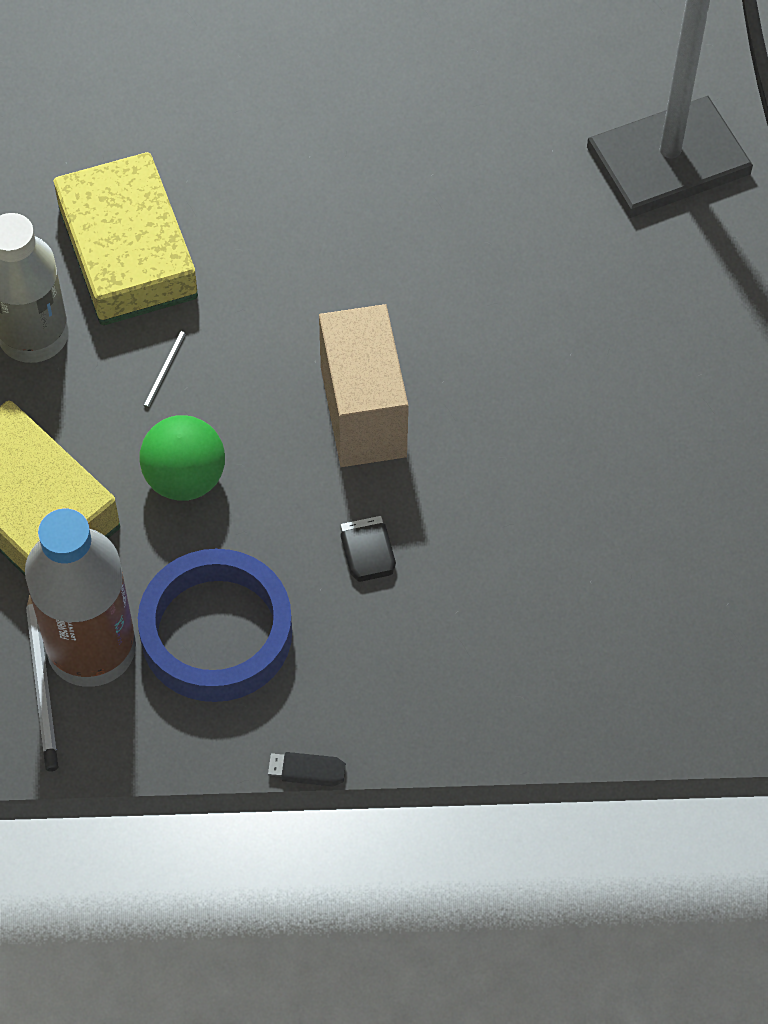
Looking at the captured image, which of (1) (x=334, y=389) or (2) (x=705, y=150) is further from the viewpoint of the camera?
(2) (x=705, y=150)

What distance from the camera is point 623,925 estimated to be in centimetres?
225.4

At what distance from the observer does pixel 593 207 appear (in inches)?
65.88

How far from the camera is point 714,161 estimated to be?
5.497 feet

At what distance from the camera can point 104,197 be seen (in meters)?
1.632

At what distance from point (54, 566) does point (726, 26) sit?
28.24 inches

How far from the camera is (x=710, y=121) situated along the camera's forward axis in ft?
5.556

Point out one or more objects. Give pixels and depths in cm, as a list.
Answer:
- bottle [29,294]: 153.6 cm

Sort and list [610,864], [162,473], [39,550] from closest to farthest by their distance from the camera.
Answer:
[39,550], [162,473], [610,864]

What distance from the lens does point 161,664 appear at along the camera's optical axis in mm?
1468

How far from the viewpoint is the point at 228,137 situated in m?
1.702

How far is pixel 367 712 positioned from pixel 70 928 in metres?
0.870

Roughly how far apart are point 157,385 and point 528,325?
26.3 centimetres

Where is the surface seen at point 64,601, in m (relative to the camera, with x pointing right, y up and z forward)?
(-0.192, -0.054, 1.387)

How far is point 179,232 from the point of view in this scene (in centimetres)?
161.9

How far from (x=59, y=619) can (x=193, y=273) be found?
31.3cm

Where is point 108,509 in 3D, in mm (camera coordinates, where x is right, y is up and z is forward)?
(-180, 2, 1510)

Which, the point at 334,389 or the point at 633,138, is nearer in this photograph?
the point at 334,389
